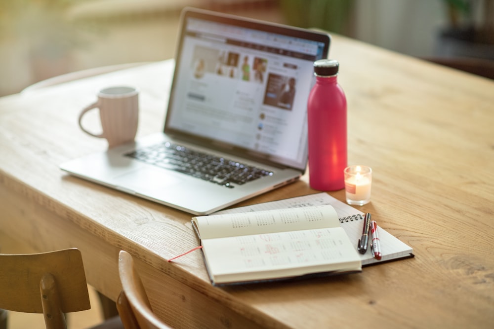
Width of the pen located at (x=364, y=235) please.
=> 1 centimeter
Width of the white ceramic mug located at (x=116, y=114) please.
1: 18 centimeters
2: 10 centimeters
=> 2
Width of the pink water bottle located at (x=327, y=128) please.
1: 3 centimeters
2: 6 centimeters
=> 2
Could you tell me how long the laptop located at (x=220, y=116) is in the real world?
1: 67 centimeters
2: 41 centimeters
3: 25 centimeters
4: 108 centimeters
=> 2
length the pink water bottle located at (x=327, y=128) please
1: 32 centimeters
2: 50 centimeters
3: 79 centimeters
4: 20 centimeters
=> 4
